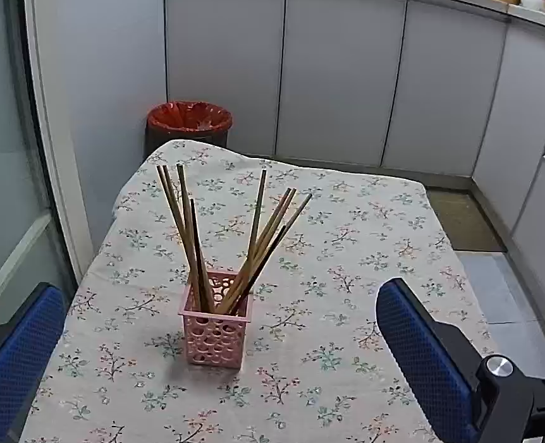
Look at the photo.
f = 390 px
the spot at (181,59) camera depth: 1.197 m.
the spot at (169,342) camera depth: 0.472 m.
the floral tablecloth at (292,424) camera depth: 0.395 m.
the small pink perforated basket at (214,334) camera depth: 0.417 m.
